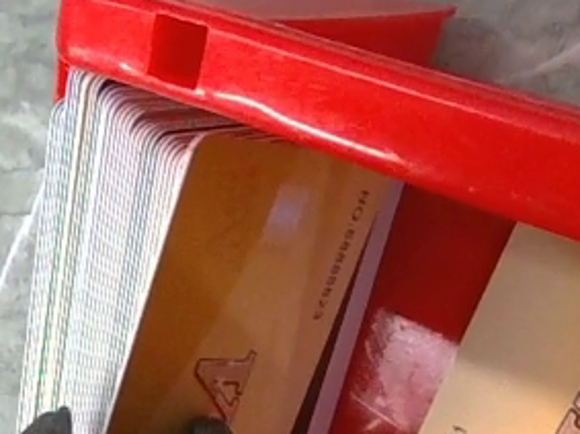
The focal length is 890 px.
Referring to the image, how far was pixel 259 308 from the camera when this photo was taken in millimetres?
141

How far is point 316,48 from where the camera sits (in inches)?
3.91

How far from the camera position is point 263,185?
0.127m

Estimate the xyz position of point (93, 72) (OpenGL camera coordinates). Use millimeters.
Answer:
(-25, 18, -114)

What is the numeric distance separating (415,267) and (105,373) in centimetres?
6.5

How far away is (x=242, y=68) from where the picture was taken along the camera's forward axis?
103 millimetres

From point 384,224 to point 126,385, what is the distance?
0.198ft

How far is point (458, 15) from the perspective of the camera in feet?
0.539

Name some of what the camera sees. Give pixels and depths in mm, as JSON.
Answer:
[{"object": "credit cards", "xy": [89, 244], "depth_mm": 126}, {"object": "red bin", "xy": [550, 162], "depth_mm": 90}, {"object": "tan card", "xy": [242, 285], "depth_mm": 134}]

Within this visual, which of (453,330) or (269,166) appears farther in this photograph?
(453,330)

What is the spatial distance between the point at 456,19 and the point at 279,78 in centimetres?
7.3

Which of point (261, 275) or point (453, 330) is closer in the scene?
point (261, 275)

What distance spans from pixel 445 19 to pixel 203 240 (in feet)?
0.214

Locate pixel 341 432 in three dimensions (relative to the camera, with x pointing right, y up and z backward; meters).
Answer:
(0.010, -0.044, -0.179)

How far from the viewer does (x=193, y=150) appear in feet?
0.368

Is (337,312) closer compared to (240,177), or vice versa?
(240,177)

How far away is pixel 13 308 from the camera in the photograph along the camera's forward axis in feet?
0.754

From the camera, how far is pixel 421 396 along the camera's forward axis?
171 millimetres
